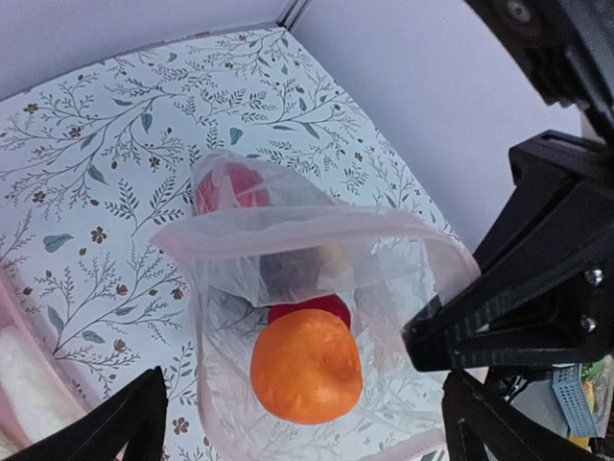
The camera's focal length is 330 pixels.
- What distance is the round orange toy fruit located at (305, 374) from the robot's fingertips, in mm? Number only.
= 83
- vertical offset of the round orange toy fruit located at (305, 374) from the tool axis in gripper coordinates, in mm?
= down 61
